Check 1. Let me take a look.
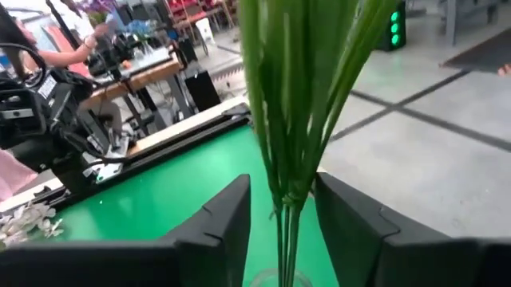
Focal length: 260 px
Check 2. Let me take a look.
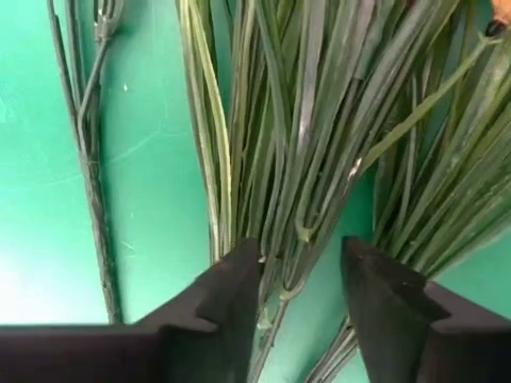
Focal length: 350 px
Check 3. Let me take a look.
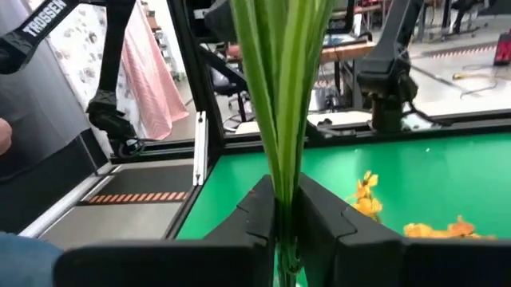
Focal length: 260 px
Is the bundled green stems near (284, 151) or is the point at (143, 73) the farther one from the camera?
point at (143, 73)
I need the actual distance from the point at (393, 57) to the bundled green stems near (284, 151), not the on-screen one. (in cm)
44.5
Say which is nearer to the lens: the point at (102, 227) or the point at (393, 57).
point at (393, 57)
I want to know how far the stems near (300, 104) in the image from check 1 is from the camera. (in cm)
8.5
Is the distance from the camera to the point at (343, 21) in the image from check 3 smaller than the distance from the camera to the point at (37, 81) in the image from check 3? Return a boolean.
true
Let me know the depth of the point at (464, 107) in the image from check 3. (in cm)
55.9
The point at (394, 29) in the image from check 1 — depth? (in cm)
277.3
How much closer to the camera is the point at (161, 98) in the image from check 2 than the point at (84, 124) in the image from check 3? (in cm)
210.6
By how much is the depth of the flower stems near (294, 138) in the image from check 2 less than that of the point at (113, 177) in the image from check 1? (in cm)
40.8
